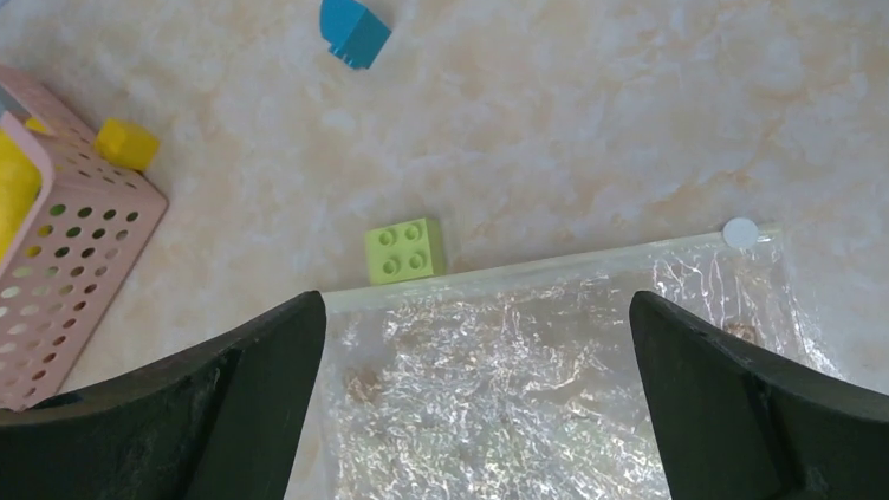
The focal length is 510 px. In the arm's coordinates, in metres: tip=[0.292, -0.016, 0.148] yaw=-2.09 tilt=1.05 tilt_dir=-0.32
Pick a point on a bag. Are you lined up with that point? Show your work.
Bag: at (521, 391)
Spot straight below the gripper: (562, 303)
Error right in the picture ≈ -0.023 m
Error up in the picture ≈ -0.048 m
Picture right, in the arm's axes = (cos(yaw), sin(yaw)) = (cos(-2.09), sin(-2.09)) = (-0.496, -0.868)
Picture up, in the arm's axes = (-sin(yaw), cos(yaw)) = (0.868, -0.496)
Move = error right · picture right + error up · picture up = -0.023 · (-0.496, -0.868) + (-0.048) · (0.868, -0.496) = (-0.030, 0.044) m
Goal = tip + move = (0.292, -0.016) + (-0.030, 0.044) = (0.262, 0.028) m
Length of the move = √((-0.030)² + 0.044²) = 0.053 m
Lined up (within 0.02 m)? 0.053 ≥ 0.02, so no
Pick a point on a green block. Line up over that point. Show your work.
Green block: at (402, 250)
Spot straight below the gripper: (562, 303)
Error right in the picture ≈ -0.087 m
Error up in the picture ≈ 0.030 m
Picture right, in the arm's axes = (cos(yaw), sin(yaw)) = (cos(-2.09), sin(-2.09)) = (-0.496, -0.868)
Picture up, in the arm's axes = (-sin(yaw), cos(yaw)) = (0.868, -0.496)
Move = error right · picture right + error up · picture up = -0.087 · (-0.496, -0.868) + 0.030 · (0.868, -0.496) = (0.069, 0.061) m
Goal = tip + move = (0.292, -0.016) + (0.069, 0.061) = (0.361, 0.045) m
Length of the move = √(0.069² + 0.061²) = 0.092 m
Lined up before moving (within 0.02 m)? 0.092 ≥ 0.02, so no
